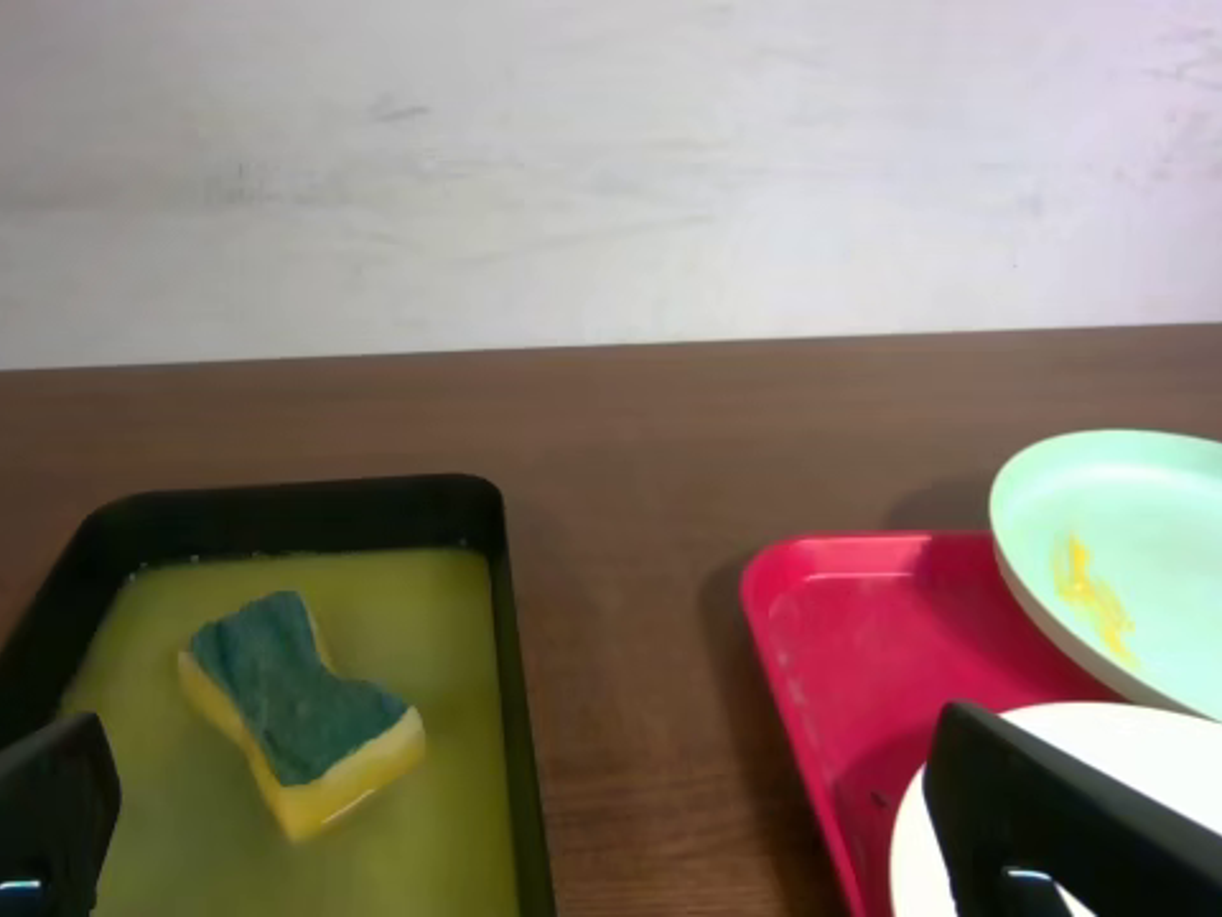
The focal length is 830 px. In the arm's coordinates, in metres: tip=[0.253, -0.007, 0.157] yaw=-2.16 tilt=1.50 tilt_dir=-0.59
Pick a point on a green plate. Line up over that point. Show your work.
Green plate: at (1167, 533)
Where the gripper would land: below the image
Error right in the image ≈ 0.296 m
Error up in the image ≈ 0.247 m
Image right, in the arm's axes = (cos(yaw), sin(yaw)) = (cos(-2.16), sin(-2.16)) = (-0.556, -0.831)
Image up, in the arm's axes = (-sin(yaw), cos(yaw)) = (0.831, -0.556)
Move = error right · image right + error up · image up = 0.296 · (-0.556, -0.831) + 0.247 · (0.831, -0.556) = (0.041, -0.383) m
Target = tip + move = (0.253, -0.007) + (0.041, -0.383) = (0.294, -0.390) m
Length of the move = √(0.041² + (-0.383)²) = 0.385 m
Lined up before the move (within 0.02 m)? 0.385 ≥ 0.02, so no
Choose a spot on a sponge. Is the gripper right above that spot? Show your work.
Sponge: at (324, 729)
Where the gripper would land: below the image
Error right in the image ≈ -0.069 m
Error up in the image ≈ 0.126 m
Image right, in the arm's axes = (cos(yaw), sin(yaw)) = (cos(-2.16), sin(-2.16)) = (-0.556, -0.831)
Image up, in the arm's axes = (-sin(yaw), cos(yaw)) = (0.831, -0.556)
Move = error right · image right + error up · image up = -0.069 · (-0.556, -0.831) + 0.126 · (0.831, -0.556) = (0.143, -0.013) m
Target = tip + move = (0.253, -0.007) + (0.143, -0.013) = (0.396, -0.020) m
Length of the move = √(0.143² + (-0.013)²) = 0.144 m
Lined up (within 0.02 m)? 0.144 ≥ 0.02, so no
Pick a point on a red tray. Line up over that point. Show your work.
Red tray: at (894, 632)
Where the gripper would land: below the image
Error right in the image ≈ 0.155 m
Error up in the image ≈ 0.201 m
Image right, in the arm's axes = (cos(yaw), sin(yaw)) = (cos(-2.16), sin(-2.16)) = (-0.556, -0.831)
Image up, in the arm's axes = (-sin(yaw), cos(yaw)) = (0.831, -0.556)
Move = error right · image right + error up · image up = 0.155 · (-0.556, -0.831) + 0.201 · (0.831, -0.556) = (0.081, -0.241) m
Target = tip + move = (0.253, -0.007) + (0.081, -0.241) = (0.334, -0.248) m
Length of the move = √(0.081² + (-0.241)²) = 0.254 m
Lined up before the move (within 0.02 m)? 0.254 ≥ 0.02, so no
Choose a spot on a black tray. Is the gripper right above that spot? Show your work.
Black tray: at (436, 510)
Where the gripper would land: below the image
Error right in the image ≈ -0.045 m
Error up in the image ≈ 0.263 m
Image right, in the arm's axes = (cos(yaw), sin(yaw)) = (cos(-2.16), sin(-2.16)) = (-0.556, -0.831)
Image up, in the arm's axes = (-sin(yaw), cos(yaw)) = (0.831, -0.556)
Move = error right · image right + error up · image up = -0.045 · (-0.556, -0.831) + 0.263 · (0.831, -0.556) = (0.244, -0.109) m
Target = tip + move = (0.253, -0.007) + (0.244, -0.109) = (0.497, -0.116) m
Length of the move = √(0.244² + (-0.109)²) = 0.267 m
Lined up (within 0.02 m)? 0.267 ≥ 0.02, so no
